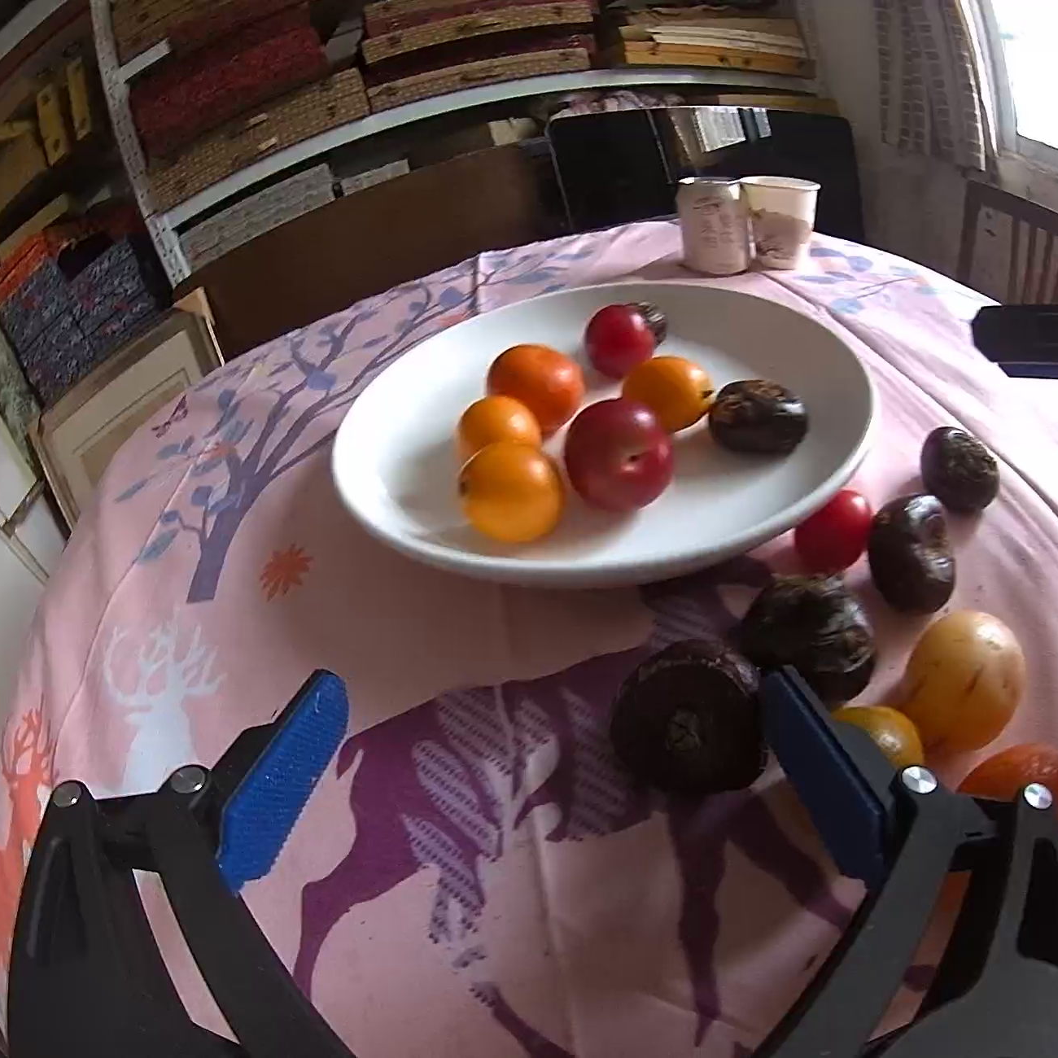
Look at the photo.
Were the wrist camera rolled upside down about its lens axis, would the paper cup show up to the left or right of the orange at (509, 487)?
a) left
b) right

a) left

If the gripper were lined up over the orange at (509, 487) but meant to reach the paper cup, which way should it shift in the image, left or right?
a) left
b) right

b) right

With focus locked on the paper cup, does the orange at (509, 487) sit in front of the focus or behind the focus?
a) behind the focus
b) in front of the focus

b) in front of the focus

